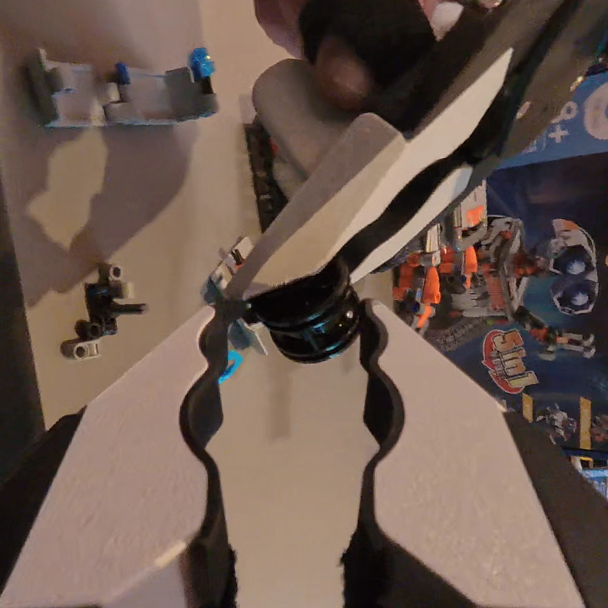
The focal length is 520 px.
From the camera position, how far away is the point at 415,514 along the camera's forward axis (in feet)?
0.234

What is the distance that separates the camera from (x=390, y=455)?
0.268 ft

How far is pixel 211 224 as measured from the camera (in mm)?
300

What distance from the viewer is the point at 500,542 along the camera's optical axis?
0.067m

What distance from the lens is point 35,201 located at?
0.210 meters

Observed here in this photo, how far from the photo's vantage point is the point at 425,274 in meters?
0.320

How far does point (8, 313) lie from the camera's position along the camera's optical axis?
180 mm

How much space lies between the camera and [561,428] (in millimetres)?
459

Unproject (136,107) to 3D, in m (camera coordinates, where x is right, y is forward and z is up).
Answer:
(-0.076, 0.244, 0.086)

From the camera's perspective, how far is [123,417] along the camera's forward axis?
0.089m
